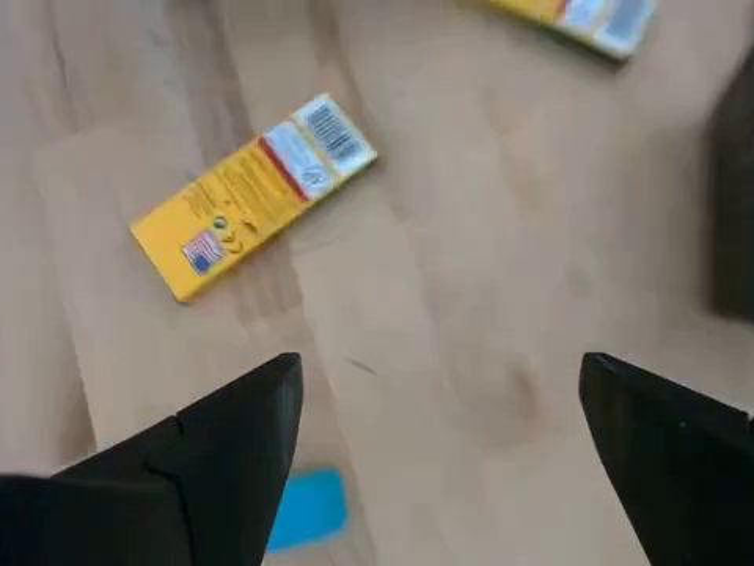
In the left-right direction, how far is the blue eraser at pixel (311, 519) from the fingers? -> 4.2cm left
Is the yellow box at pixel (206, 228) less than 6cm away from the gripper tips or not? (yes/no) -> no
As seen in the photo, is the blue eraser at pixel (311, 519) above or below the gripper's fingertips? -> below
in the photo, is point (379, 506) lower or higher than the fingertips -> lower
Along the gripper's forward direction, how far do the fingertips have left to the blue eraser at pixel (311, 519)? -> 5.1cm
